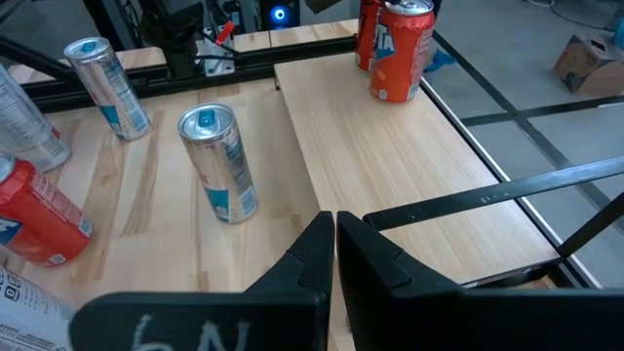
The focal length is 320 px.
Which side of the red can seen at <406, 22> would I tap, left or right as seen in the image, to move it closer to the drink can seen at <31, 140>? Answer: Right.
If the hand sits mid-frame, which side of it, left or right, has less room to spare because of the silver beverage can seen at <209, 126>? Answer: Left.
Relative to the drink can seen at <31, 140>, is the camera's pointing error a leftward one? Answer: No.
